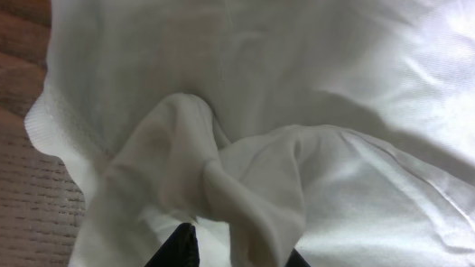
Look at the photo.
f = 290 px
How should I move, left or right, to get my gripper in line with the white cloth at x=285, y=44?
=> Right.
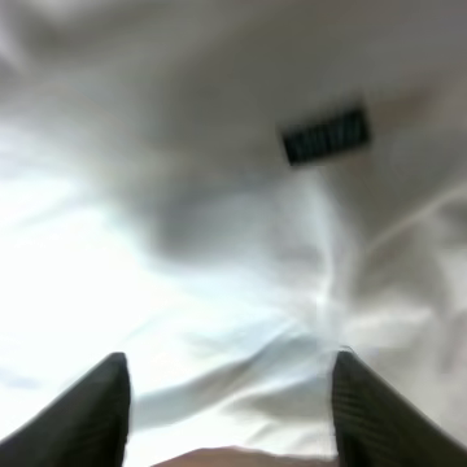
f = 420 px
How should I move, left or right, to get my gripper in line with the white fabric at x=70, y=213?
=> Left.
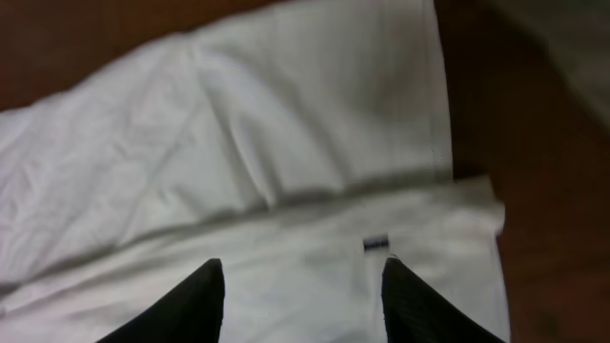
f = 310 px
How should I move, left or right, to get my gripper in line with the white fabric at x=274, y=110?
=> Left.
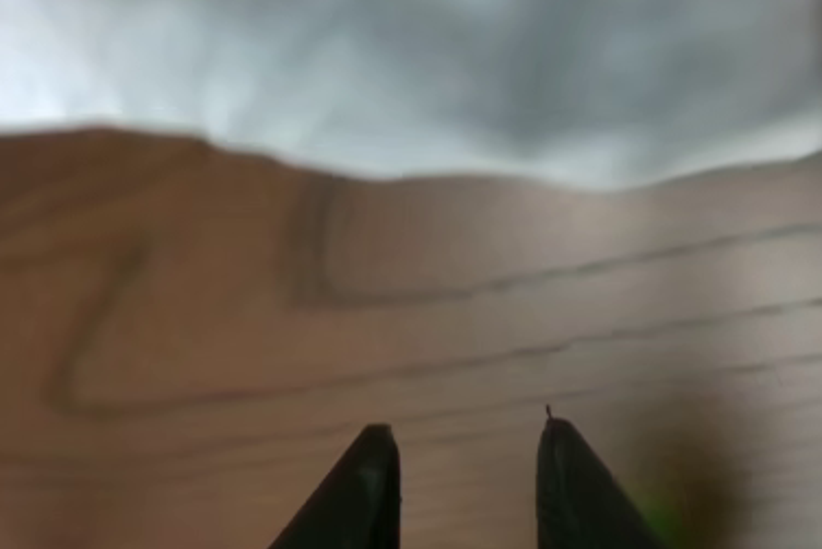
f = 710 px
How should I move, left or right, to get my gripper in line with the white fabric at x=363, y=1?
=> Left.
